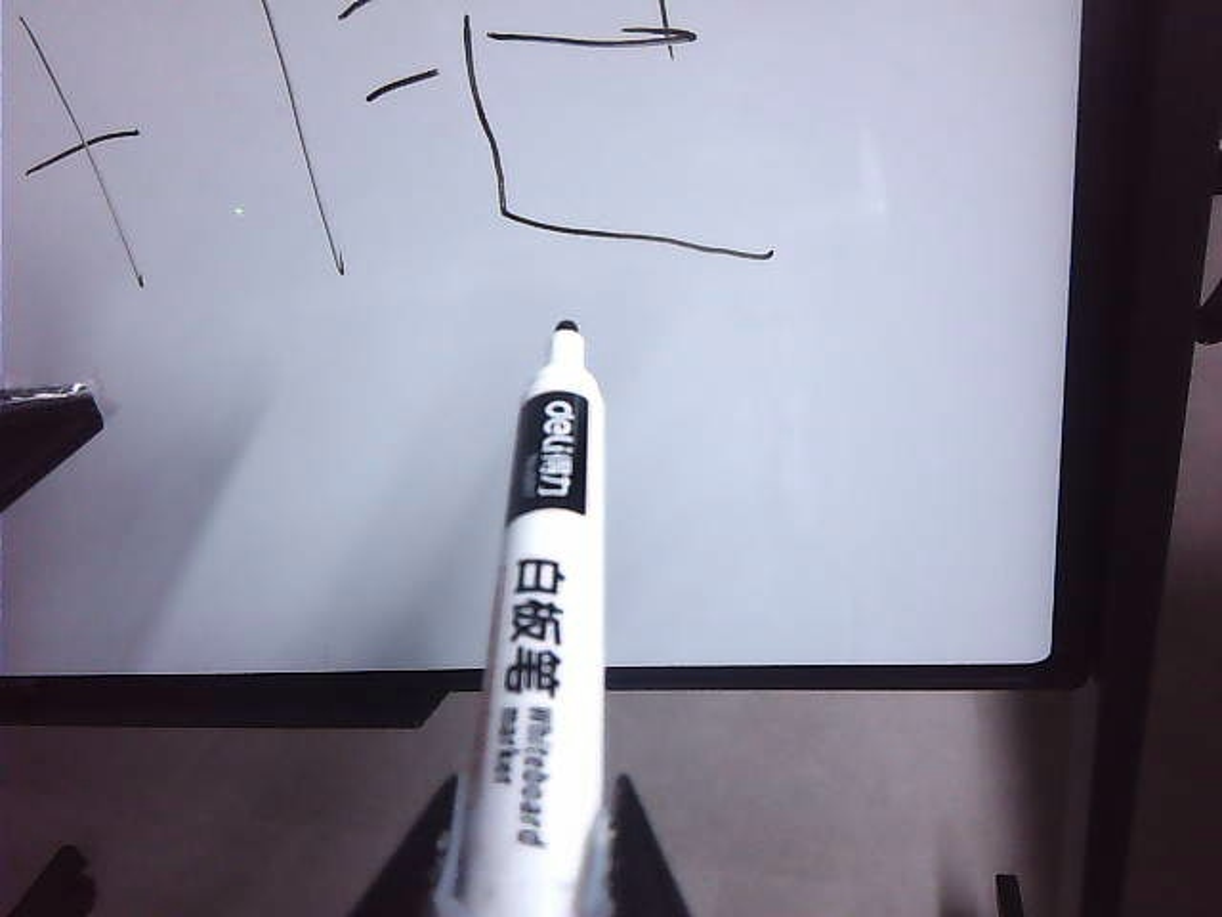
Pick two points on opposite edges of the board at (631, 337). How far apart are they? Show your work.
Actual size: about 45.4 cm
Opposite edges: (16, 337), (1064, 337)
Size in the image = 1064 - 16 = 1048 px
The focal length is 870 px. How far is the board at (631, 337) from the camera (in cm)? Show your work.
Distance = focal length * actual size / size in the image = 870 * 45.4 / 1048 = 37.7 cm
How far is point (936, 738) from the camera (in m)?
1.17
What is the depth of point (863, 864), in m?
1.08
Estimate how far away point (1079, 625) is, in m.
0.39
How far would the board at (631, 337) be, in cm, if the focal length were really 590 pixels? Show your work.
Distance = focal length * actual size / size in the image = 590 * 45.4 / 1048 = 25.6 cm
